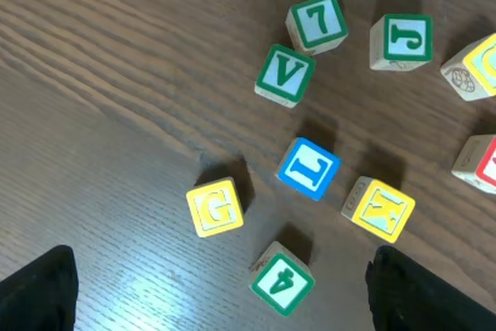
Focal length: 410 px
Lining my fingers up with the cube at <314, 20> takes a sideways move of 6.1 cm to the right.
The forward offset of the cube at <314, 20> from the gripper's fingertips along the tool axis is 19.1 cm.
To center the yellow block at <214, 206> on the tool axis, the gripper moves 0.2 cm to the left and 8.5 cm down.
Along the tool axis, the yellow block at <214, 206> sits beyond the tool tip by 13.6 cm.
